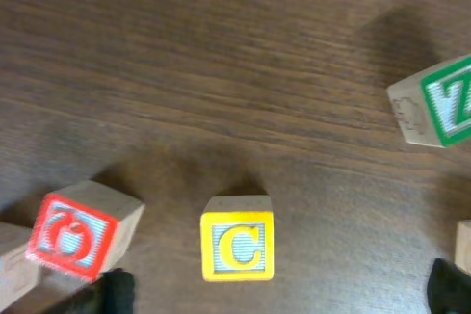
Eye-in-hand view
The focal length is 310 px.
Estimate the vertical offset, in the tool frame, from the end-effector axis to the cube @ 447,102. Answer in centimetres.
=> 4.3 up
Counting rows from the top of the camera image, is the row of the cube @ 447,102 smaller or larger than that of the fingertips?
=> smaller
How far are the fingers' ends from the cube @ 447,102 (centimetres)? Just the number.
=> 10.0
